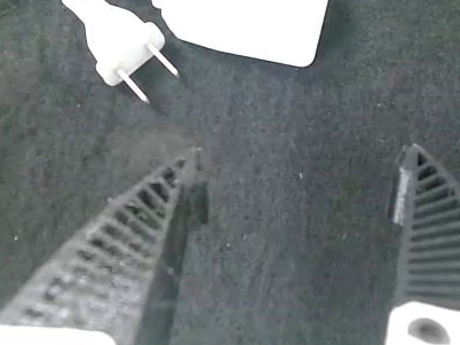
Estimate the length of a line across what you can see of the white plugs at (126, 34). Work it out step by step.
Physical span ≈ 2.3 cm
Endpoints: (90, 52), (151, 22)
Span in pixels = √((151 − 90)² + (52 − 22)²) = 68 px
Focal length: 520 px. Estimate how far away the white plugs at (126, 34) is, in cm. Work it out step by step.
Depth = focal length × physical span ÷ span in pixels = 520 × 2.3 ÷ 68 = 17.6 cm
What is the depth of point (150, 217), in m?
0.104
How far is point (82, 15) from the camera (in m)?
0.180
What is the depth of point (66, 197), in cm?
17.0
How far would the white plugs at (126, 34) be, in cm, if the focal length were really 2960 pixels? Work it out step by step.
Depth = focal length × physical span ÷ span in pixels = 2960 × 2.3 ÷ 68 = 100.1 cm
